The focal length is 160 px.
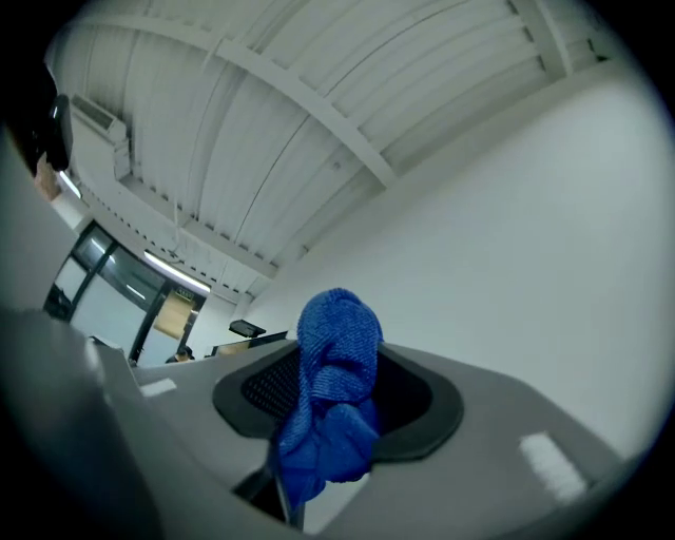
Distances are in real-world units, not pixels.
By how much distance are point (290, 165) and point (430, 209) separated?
102.9 centimetres

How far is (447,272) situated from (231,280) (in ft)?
10.175

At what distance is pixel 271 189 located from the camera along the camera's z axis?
1233 mm

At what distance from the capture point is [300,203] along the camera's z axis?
4.357 feet

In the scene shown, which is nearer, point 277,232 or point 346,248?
point 346,248

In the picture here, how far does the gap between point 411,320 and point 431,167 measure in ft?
2.709

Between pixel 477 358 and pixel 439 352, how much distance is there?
0.104 m

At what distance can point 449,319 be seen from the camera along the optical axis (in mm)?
389

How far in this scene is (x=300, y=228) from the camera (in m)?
1.552

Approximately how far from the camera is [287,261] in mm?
1970

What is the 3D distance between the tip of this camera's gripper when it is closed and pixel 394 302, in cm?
51.7

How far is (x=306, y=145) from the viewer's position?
3.114 feet

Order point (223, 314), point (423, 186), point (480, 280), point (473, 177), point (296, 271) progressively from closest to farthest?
1. point (480, 280)
2. point (473, 177)
3. point (423, 186)
4. point (296, 271)
5. point (223, 314)

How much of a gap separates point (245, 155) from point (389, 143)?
3.559ft

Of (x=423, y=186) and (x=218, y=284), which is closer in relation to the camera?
(x=423, y=186)

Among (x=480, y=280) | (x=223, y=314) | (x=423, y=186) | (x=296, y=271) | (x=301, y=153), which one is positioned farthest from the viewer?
(x=223, y=314)

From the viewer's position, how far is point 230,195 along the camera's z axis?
1280 mm

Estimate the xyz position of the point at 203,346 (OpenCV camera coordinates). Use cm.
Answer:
(-243.9, 145.5, 216.0)

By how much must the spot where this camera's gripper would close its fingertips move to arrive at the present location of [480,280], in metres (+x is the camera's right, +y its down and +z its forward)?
(0.405, -0.012, 0.255)

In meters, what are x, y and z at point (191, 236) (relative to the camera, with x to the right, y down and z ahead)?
(-1.713, -0.334, 1.444)

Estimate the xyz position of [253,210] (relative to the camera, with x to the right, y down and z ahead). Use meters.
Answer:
(-0.835, -0.540, 1.405)

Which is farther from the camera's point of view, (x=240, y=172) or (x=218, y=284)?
(x=218, y=284)

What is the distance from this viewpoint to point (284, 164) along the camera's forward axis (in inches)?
41.79

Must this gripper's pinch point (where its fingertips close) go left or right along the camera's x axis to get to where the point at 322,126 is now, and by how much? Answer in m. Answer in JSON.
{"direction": "left", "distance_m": 0.104}

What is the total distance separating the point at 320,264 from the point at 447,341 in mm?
990

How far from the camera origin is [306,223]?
58.88 inches

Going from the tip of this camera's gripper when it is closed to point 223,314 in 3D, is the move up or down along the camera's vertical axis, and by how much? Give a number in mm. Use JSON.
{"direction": "down", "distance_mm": 910}
